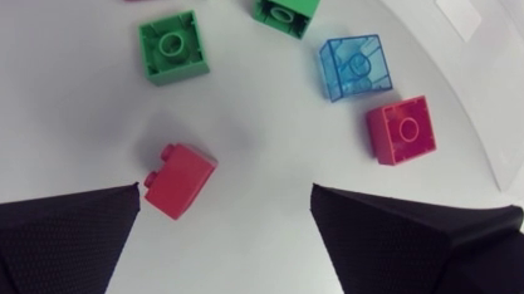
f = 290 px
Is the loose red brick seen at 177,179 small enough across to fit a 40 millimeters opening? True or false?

True

